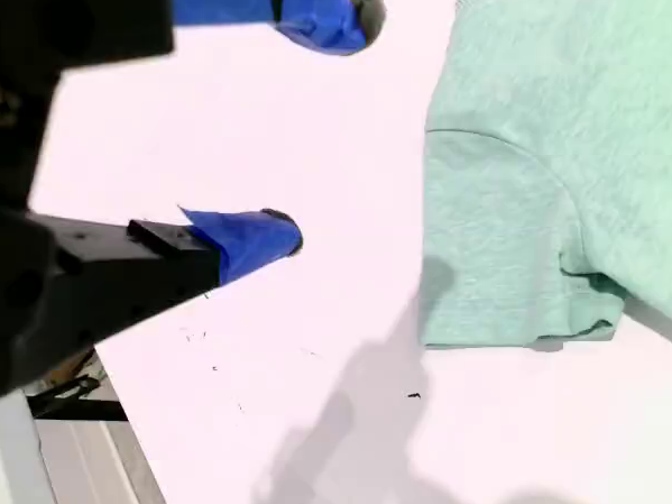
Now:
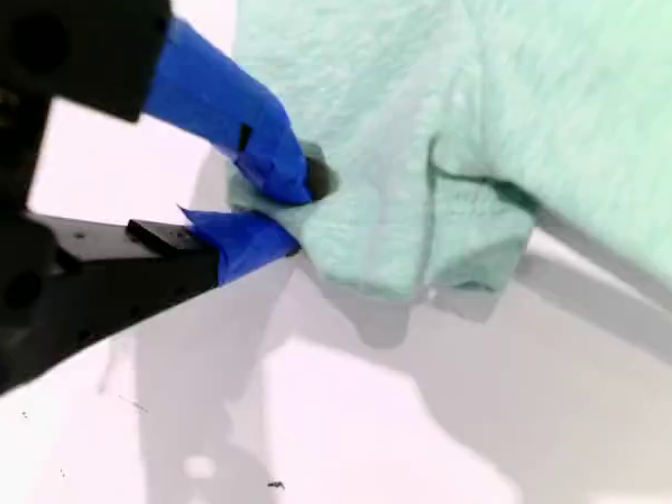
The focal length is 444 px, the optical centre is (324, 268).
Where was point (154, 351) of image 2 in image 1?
[310, 315]
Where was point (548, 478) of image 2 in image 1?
[560, 351]
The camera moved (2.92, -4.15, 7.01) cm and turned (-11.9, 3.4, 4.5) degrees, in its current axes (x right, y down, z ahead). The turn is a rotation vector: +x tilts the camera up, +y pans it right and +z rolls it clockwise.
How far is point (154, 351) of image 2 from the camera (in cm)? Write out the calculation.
Match in image 1: (310, 315)
Lens distortion: small
Without the rotation = (310, 315) rotated by (11.9, -3.4, -4.5) degrees = (284, 225)
Shift in x = 284 - 154 = 130 px
Pixels from centre = 284 - 324 = -40 px
Depth = (focal length · move right - pixels from centre · move ahead) / shift = (444 · 2.92 - (-40) · 7.01) / 130 = (1296.48 - (-280.4)) / 130 = 1576.88 / 130 = 12.1 cm
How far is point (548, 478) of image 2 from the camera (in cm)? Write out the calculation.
Match in image 1: (560, 351)
Lens distortion: small
Without the rotation = (560, 351) rotated by (11.9, -3.4, -4.5) degrees = (526, 240)
Shift in y = 240 - 478 = -238 px
Pixels from centre = 240 - 268 = -28 px
Depth = (focal length · move down - pixels from centre · move ahead) / shift = (444 · (-4.15) - (-28) · 7.01) / (-238) = (-1842.6 - (-196.28)) / (-238) = -1646.32 / (-238) = 6.9 cm
